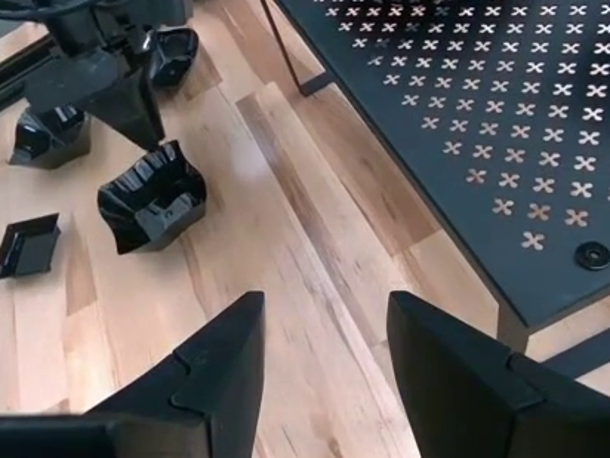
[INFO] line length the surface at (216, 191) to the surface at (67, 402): 205 mm.
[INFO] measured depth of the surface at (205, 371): 68 mm.
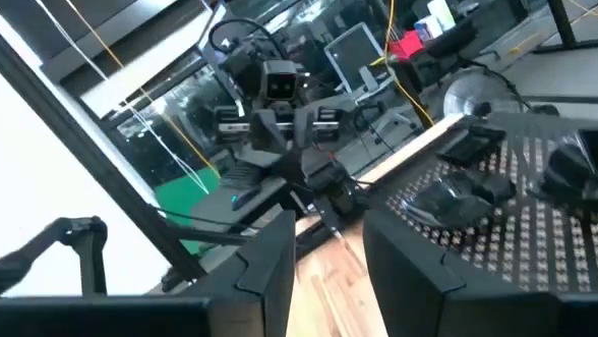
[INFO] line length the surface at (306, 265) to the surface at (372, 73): 2853 mm.
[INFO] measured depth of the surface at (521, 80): 2812 mm.
